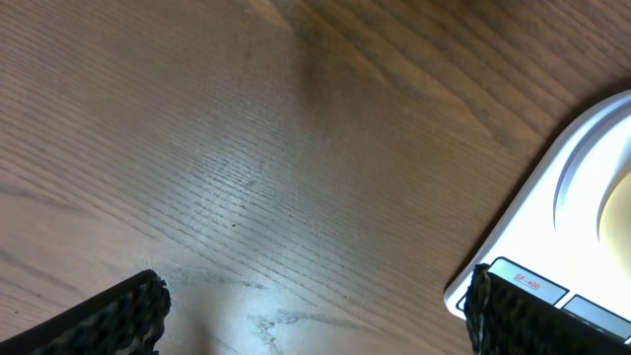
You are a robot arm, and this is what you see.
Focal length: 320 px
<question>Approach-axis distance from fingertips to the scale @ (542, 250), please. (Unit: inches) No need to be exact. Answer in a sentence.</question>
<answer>The gripper's remaining advance to be level with the scale @ (542, 250) is 4 inches.</answer>
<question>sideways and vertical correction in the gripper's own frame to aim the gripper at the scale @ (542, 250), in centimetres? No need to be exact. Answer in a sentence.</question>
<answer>To line the gripper up with the scale @ (542, 250) in its own frame, it should move 17 centimetres right and 8 centimetres down.</answer>
